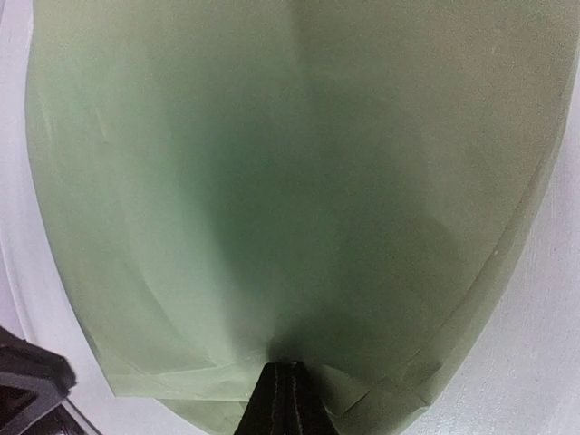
Tell me the distance from the viewpoint to the paper at x=290, y=163.
Looks like 8.2 centimeters.
depth of point x=158, y=212
Point x=158, y=212 sits about 11.3 centimeters away.
Distance of point x=364, y=356 from the lens?
The depth is 8.0 centimeters.
How far apart are point x=42, y=256 and the paper at x=290, y=163 in real space, point to point?
Best guess: 26.8 centimeters.
